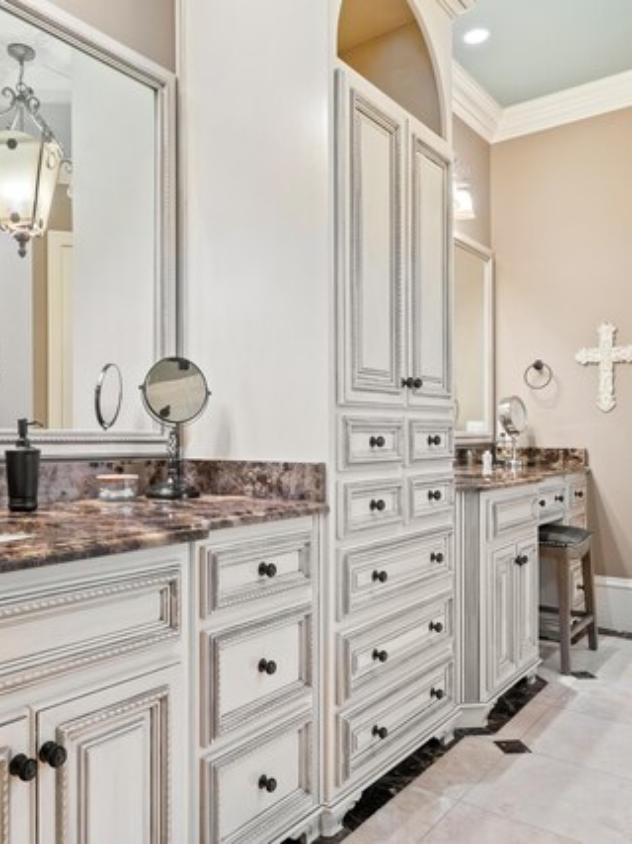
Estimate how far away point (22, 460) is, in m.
1.707
